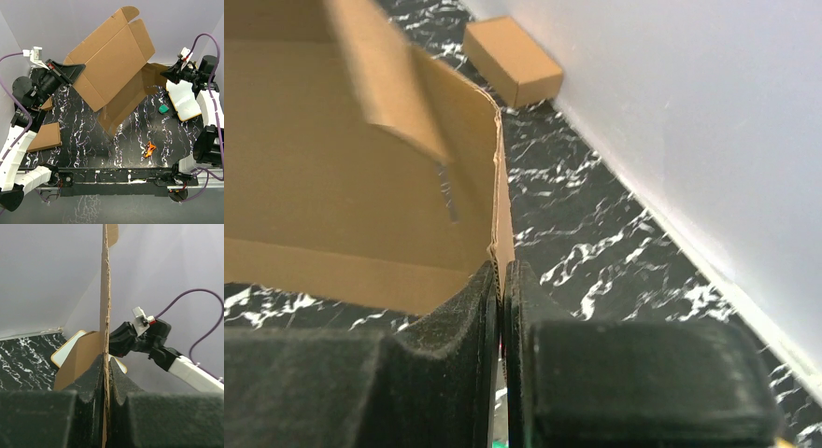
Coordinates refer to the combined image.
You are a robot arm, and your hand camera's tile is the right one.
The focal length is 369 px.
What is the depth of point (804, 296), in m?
0.437
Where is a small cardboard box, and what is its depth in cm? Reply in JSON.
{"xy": [512, 62], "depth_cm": 61.5}
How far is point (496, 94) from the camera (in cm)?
64.2
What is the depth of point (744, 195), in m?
0.450
